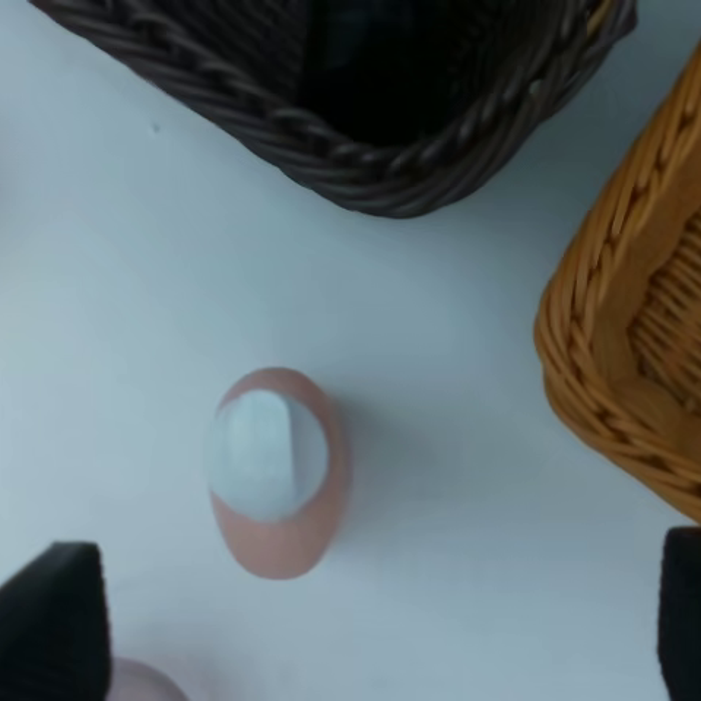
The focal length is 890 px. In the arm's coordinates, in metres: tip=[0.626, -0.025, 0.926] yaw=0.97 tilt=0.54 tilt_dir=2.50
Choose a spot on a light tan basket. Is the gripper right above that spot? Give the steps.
Light tan basket: pixel (679, 329)
Where the gripper would land: (339, 527)
Offset right in the image ≈ 0.121 m
Offset up in the image ≈ 0.065 m
Image right, in the arm's axes = (cos(yaw), sin(yaw)) = (cos(0.97), sin(0.97)) = (0.565, 0.825)
Image up, in the arm's axes = (-sin(yaw), cos(yaw)) = (-0.825, 0.565)
Move = offset right · image right + offset up · image up = 0.121 · (0.565, 0.825) + 0.065 · (-0.825, 0.565) = (0.015, 0.137) m
Target = tip + move = (0.626, -0.025) + (0.015, 0.137) = (0.641, 0.112) m
Distance to move = √(0.015² + 0.137²) = 0.138 m
Lined up (within 0.02 m)? 0.138 ≥ 0.02, so no
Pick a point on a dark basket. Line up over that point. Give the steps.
Dark basket: pixel (209, 73)
Where the gripper would land: (339, 527)
Offset right in the image ≈ -0.034 m
Offset up in the image ≈ 0.109 m
Image right, in the arm's axes = (cos(yaw), sin(yaw)) = (cos(0.97), sin(0.97)) = (0.565, 0.825)
Image up, in the arm's axes = (-sin(yaw), cos(yaw)) = (-0.825, 0.565)
Move = offset right · image right + offset up · image up = -0.034 · (0.565, 0.825) + 0.109 · (-0.825, 0.565) = (-0.109, 0.034) m
Target = tip + move = (0.626, -0.025) + (-0.109, 0.034) = (0.517, 0.009) m
Distance to move = √((-0.109)² + 0.034²) = 0.114 m
Lined up before the move (within 0.02 m)? 0.114 ≥ 0.02, so no
